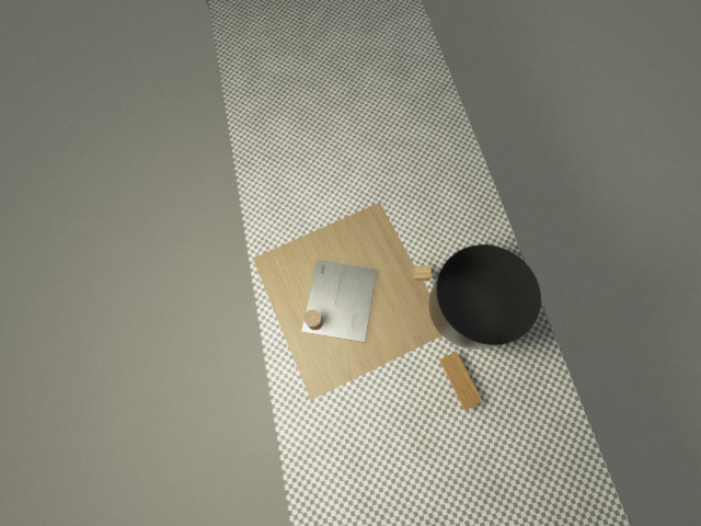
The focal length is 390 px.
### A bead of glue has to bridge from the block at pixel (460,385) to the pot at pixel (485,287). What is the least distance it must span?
1.3 cm

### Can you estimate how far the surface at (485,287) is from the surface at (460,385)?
22.0 cm

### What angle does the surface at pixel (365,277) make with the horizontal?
0°

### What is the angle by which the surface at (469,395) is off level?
0°

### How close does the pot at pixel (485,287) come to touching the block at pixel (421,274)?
1.0 cm

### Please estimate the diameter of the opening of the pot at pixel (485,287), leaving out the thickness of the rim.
19.3 cm

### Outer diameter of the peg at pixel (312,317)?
3.5 cm

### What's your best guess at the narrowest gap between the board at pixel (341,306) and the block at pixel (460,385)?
15.9 cm

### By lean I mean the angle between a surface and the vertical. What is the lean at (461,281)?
90°

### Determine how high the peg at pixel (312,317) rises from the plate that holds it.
5.4 cm

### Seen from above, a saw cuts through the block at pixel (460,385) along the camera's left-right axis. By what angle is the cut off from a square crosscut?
19°

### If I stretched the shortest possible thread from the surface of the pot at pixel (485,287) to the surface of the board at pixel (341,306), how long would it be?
12.3 cm

